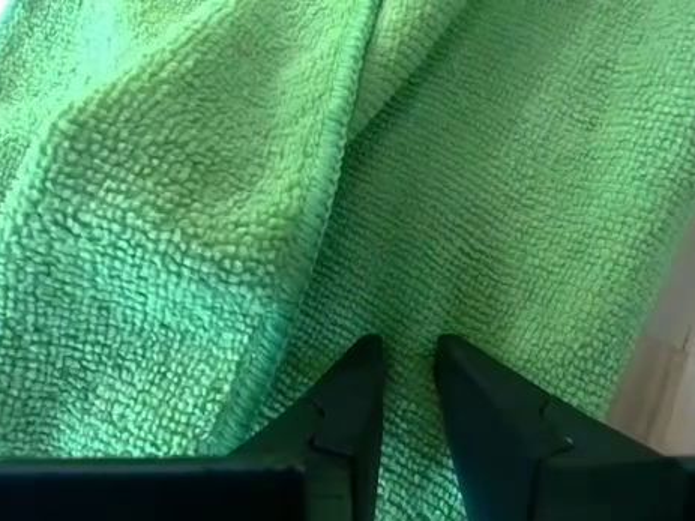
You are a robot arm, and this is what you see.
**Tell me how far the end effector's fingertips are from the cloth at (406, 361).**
Distance from the claw tips to the cloth at (406, 361) is estimated at 0.4 centimetres.

